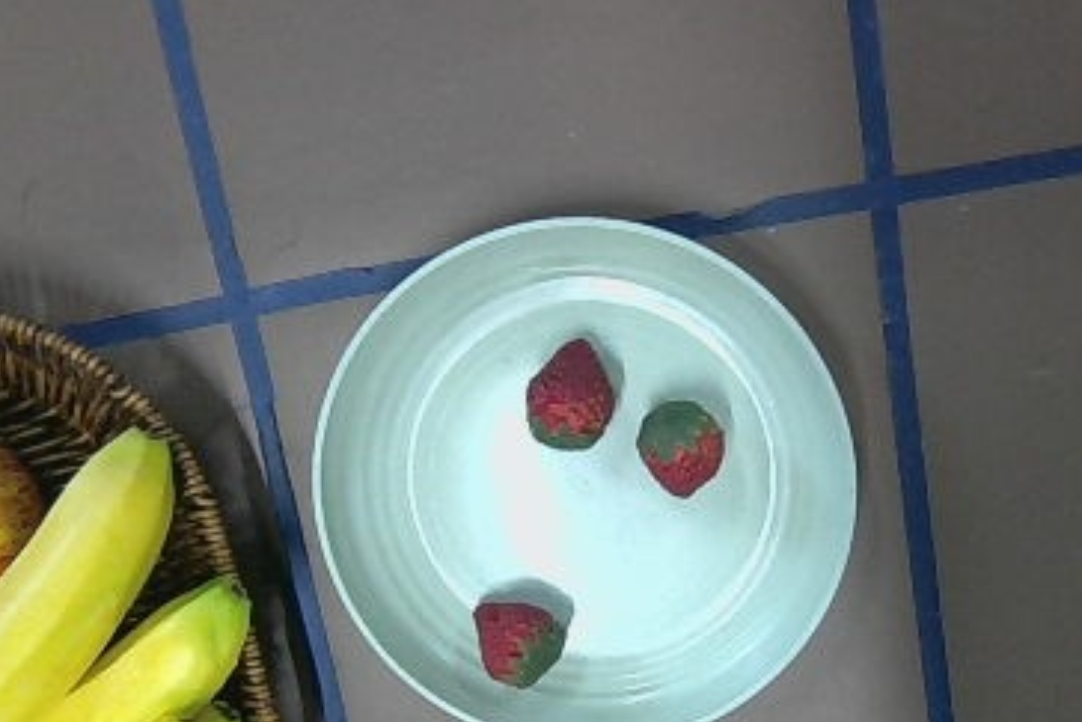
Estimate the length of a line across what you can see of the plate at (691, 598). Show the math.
Real span: about 19.8 cm
Opposite edges: (313, 482), (854, 482)
Span in the image = 854 - 313 = 541 px
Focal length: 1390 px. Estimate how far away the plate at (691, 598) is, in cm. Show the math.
Distance = focal length * real span / span in the image = 1390 * 19.8 / 541 = 50.9 cm
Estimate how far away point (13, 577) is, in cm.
47.3
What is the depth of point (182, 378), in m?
0.53
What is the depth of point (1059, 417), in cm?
51.4
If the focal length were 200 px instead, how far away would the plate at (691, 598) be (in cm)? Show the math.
Distance = focal length * real span / span in the image = 200 * 19.8 / 541 = 7.3 cm
